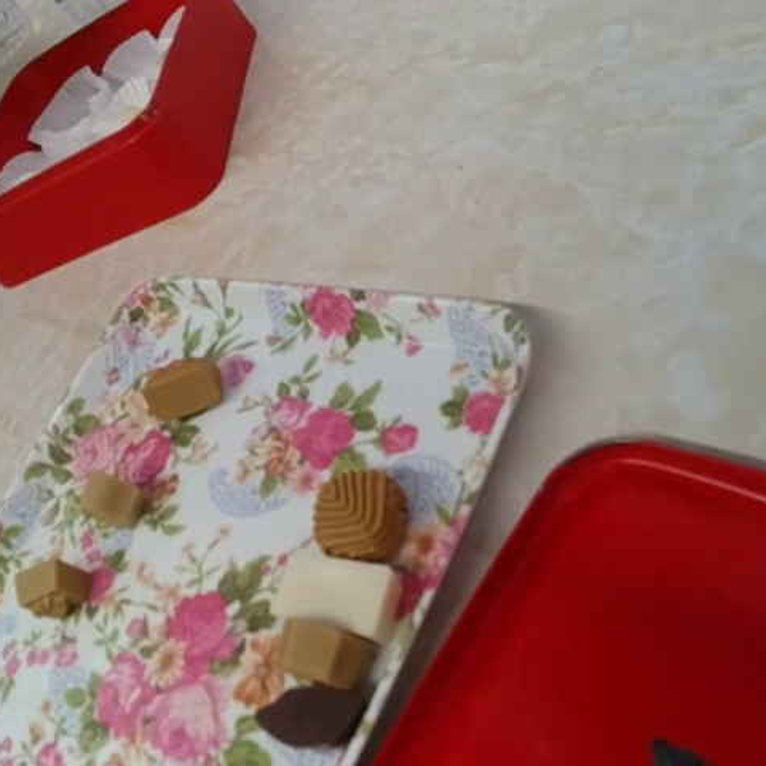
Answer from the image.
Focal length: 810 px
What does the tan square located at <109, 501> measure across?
23 millimeters
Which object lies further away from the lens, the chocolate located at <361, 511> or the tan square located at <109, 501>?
the tan square
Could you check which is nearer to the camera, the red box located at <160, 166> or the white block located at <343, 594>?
the white block
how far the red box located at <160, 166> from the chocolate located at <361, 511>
245 millimeters
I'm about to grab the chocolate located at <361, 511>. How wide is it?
28 millimeters
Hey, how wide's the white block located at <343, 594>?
19 millimeters
